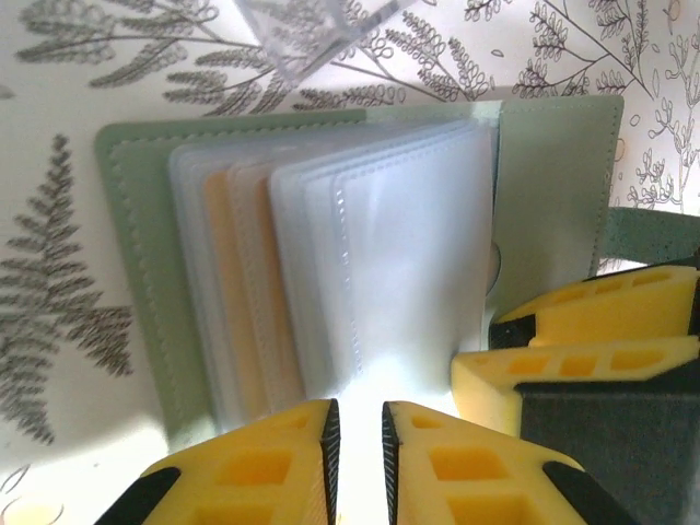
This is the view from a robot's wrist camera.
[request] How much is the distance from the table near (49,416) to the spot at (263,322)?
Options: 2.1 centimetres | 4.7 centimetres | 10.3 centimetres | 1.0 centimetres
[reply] 4.7 centimetres
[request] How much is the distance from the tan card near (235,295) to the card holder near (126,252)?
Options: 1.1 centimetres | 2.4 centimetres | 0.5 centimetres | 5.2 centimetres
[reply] 2.4 centimetres
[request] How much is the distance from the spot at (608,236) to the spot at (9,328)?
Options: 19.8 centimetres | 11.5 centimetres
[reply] 19.8 centimetres
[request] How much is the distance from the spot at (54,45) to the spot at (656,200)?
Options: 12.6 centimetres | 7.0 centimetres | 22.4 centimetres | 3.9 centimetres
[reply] 22.4 centimetres
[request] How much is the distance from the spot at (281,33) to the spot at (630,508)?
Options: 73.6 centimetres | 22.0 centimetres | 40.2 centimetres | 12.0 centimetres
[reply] 12.0 centimetres
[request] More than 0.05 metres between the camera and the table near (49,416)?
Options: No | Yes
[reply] Yes
